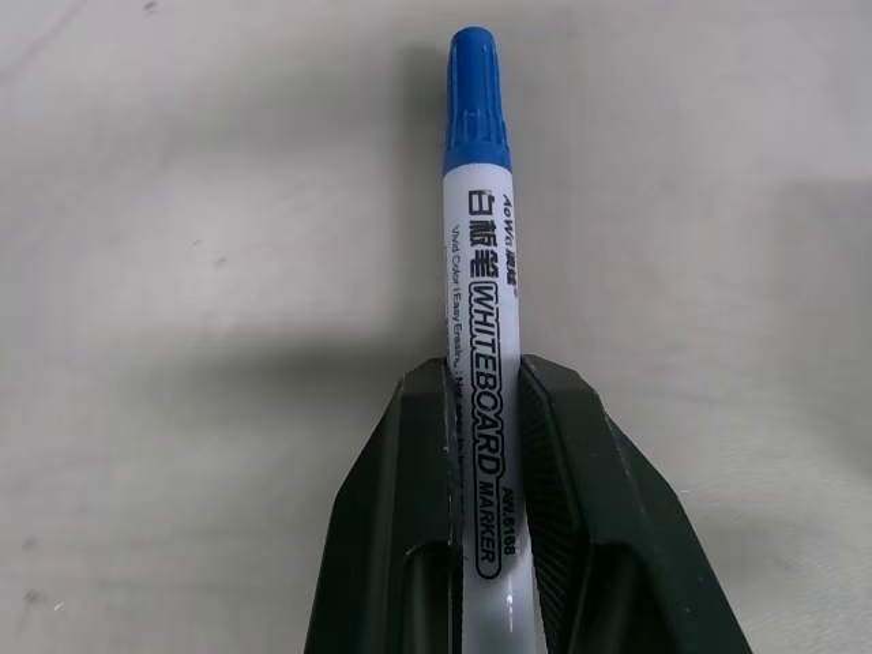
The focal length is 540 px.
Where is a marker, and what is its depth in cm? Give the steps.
Pixel: (477, 184)
Edge pixels: (449, 342), (518, 339)
Size in the image = sqrt((518 - 449)^2 + (342 - 339)^2) = 69 px
Real size: about 1.2 cm
Depth = focal length * real size / size in the image = 540 * 1.2 / 69 = 9.4 cm
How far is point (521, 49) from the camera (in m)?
0.117
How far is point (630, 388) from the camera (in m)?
0.101
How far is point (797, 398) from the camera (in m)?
0.100
